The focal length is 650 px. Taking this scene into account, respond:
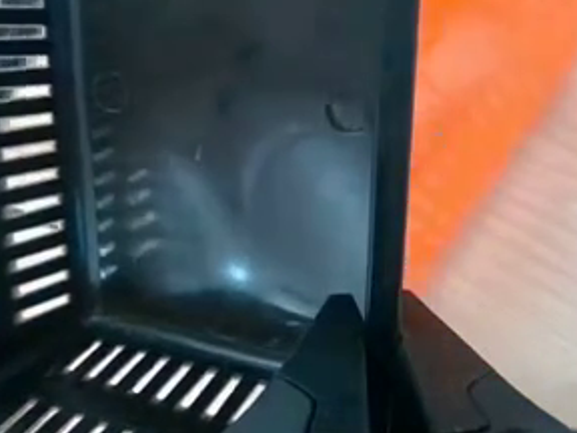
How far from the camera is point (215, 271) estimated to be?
0.160 meters

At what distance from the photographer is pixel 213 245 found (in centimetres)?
15.9

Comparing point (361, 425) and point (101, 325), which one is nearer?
point (361, 425)

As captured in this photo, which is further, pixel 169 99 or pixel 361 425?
pixel 169 99

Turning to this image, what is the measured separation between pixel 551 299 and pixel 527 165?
0.055 meters

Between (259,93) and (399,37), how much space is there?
2.72 inches

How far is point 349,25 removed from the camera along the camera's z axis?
134 millimetres

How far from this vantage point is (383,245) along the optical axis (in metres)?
0.087

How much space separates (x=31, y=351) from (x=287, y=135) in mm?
86

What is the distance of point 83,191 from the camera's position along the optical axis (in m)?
0.165

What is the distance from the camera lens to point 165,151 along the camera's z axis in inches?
6.19

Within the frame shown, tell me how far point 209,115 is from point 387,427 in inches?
3.53

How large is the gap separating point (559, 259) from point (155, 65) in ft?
0.521

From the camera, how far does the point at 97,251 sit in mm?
169

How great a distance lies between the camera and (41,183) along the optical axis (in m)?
0.159

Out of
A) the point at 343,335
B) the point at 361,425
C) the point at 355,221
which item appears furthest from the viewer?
the point at 355,221

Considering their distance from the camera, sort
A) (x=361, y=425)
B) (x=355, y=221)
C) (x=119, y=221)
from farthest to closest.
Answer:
1. (x=119, y=221)
2. (x=355, y=221)
3. (x=361, y=425)

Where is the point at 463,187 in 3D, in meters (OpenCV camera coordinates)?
(0.067, -0.011, 0.247)

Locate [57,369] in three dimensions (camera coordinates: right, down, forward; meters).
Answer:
(-0.058, 0.039, 0.163)

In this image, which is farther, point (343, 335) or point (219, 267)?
point (219, 267)

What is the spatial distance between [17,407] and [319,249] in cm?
8.1

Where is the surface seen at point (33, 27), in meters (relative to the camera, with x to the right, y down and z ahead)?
(-0.060, -0.045, 0.152)

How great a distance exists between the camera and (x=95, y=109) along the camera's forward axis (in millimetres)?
160
